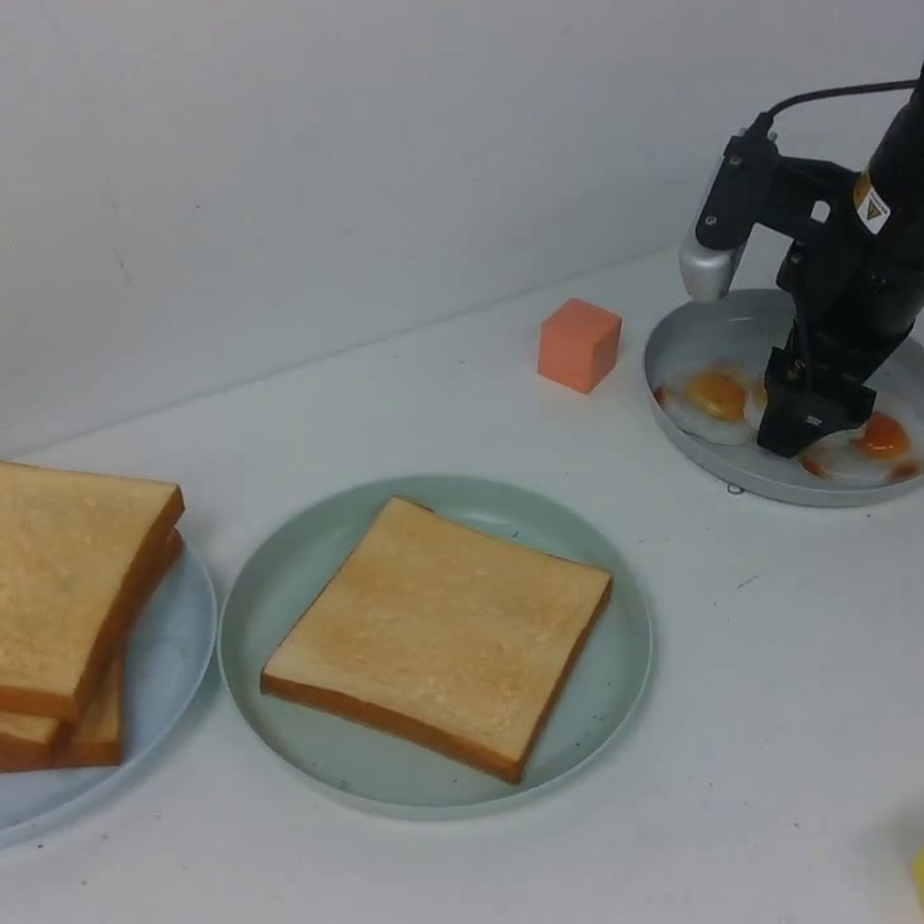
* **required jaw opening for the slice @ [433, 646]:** 11.4 cm
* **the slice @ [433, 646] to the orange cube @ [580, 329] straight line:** 23.4 cm
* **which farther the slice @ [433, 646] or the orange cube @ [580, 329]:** The orange cube
